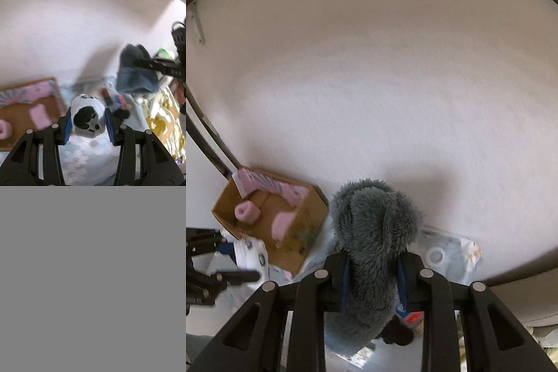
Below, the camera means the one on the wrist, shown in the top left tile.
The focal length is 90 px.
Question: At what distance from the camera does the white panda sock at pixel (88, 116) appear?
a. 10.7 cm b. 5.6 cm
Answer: a

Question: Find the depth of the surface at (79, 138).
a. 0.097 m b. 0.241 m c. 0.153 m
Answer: b

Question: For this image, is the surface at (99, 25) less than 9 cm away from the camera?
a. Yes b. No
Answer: b

